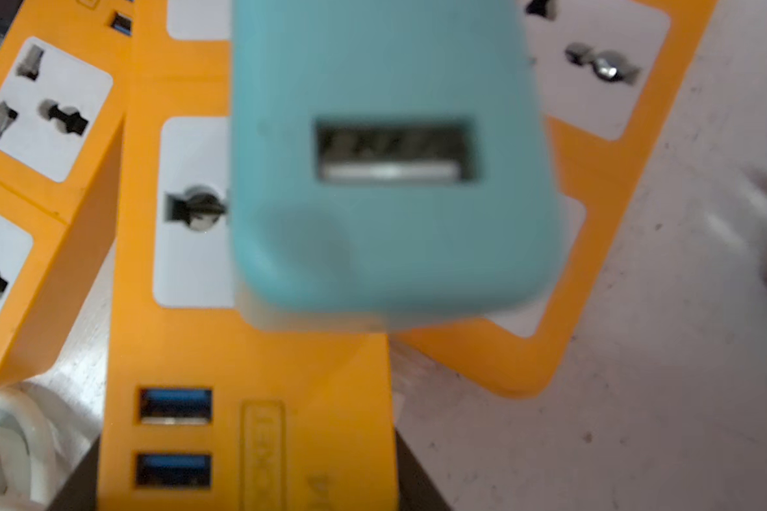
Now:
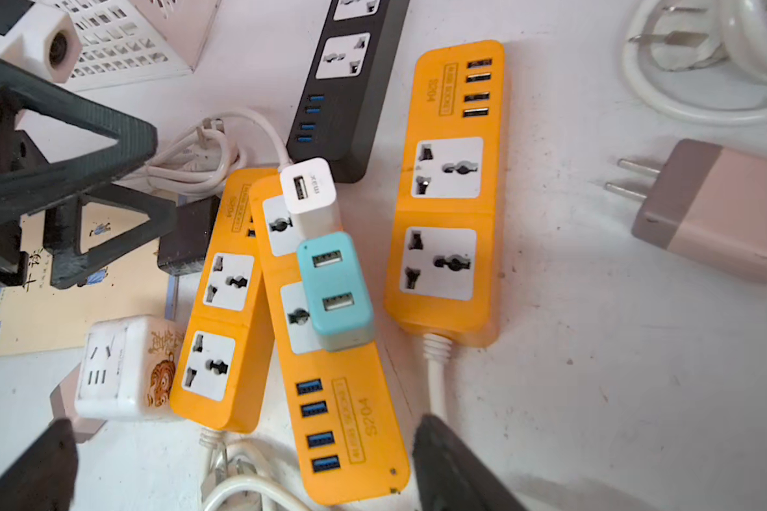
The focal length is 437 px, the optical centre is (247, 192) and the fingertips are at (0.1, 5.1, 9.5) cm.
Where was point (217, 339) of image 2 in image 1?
out of view
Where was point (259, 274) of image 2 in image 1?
[120, 108]
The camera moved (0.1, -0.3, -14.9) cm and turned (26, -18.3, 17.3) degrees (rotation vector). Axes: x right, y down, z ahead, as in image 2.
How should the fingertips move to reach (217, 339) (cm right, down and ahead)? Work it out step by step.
Match in image 1: out of view, so can't triangulate
Depth ≈ 27.3 cm
Right of the camera ≈ -1.9 cm
Down from the camera ≈ 8.6 cm
Offset = (right, down, depth) - fingertips = (-1.9, 8.6, 27.3) - (0.1, 5.1, 9.5) = (-2.0, 3.5, 17.8) cm
Would closing now pinch that exact spot? no
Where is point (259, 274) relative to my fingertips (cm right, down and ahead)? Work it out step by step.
Match in image 1: (120, 108)
Lens distortion: small, but non-square pixels can throw off triangulation
Depth ≈ 27.9 cm
Right of the camera ≈ 0.7 cm
Down from the camera ≈ 4.8 cm
Offset = (right, down, depth) - fingertips = (0.7, 4.8, 27.9) - (0.1, 5.1, 9.5) = (0.6, -0.3, 18.4) cm
Would closing now pinch that exact spot? no
